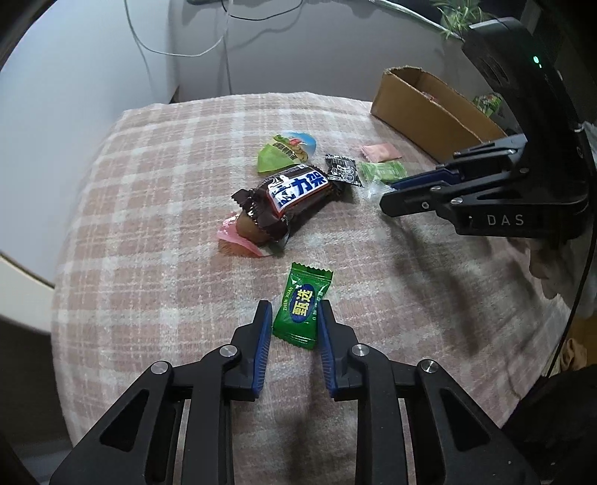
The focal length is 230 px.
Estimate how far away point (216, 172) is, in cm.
16.6
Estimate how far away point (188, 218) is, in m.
0.15
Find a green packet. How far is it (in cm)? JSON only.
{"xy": [295, 324], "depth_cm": 11.8}
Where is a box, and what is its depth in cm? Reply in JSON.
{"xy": [444, 127], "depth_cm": 17.8}
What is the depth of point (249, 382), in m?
0.07
